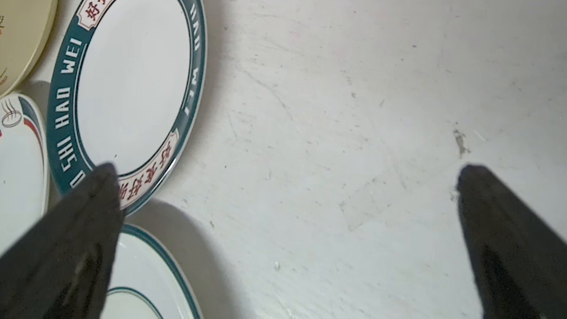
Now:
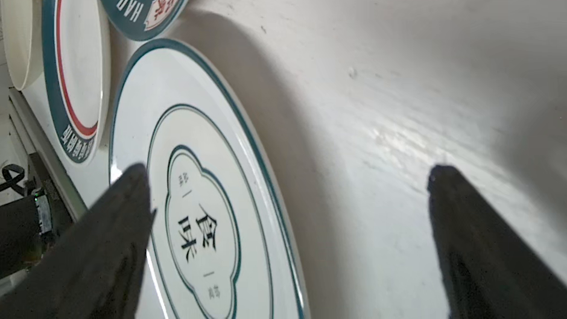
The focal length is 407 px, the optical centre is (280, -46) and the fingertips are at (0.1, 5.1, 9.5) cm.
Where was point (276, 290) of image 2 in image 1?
out of view
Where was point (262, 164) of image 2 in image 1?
out of view
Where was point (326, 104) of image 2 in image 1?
[256, 291]
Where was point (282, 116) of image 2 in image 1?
[219, 300]
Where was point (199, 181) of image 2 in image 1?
out of view
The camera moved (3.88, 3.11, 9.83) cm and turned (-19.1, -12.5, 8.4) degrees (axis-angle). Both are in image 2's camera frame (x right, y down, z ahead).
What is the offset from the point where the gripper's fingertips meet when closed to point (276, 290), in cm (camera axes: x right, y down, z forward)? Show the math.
Same point in image 1: out of view, so can't triangulate
Estimated depth: about 15.5 cm
Right of the camera: about -0.2 cm
Down from the camera: about 12.0 cm
From the fingertips = (right, down, depth) - fingertips = (-0.2, 12.0, 15.5) - (0.1, 5.1, 9.5) = (-0.3, 6.9, 6.0) cm
If I closed now, would that point be between the fingertips? no
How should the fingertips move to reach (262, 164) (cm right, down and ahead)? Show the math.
Same point in image 1: out of view, so can't triangulate
Estimated depth: about 14.4 cm
Right of the camera: about -0.6 cm
Down from the camera: about 7.0 cm
From the fingertips = (right, down, depth) - fingertips = (-0.6, 7.0, 14.4) - (0.1, 5.1, 9.5) = (-0.7, 1.9, 4.9) cm
If I closed now, would that point be between the fingertips? no
